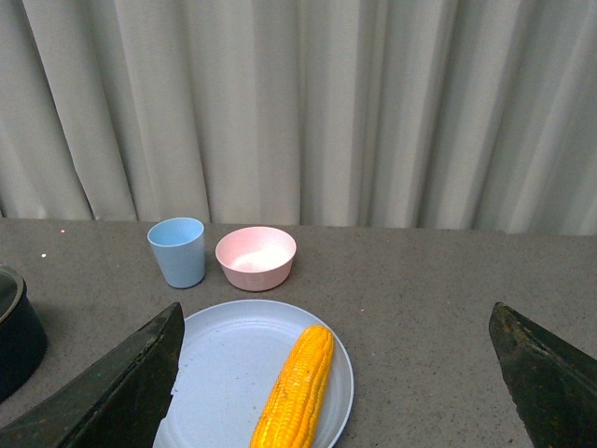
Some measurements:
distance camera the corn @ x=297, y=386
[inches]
Depth: 13.7 in.
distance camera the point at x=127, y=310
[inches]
Depth: 20.1 in.
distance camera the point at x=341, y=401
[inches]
Depth: 14.4 in.
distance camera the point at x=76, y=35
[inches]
Depth: 21.5 in.
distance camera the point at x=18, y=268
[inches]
Depth: 23.4 in.
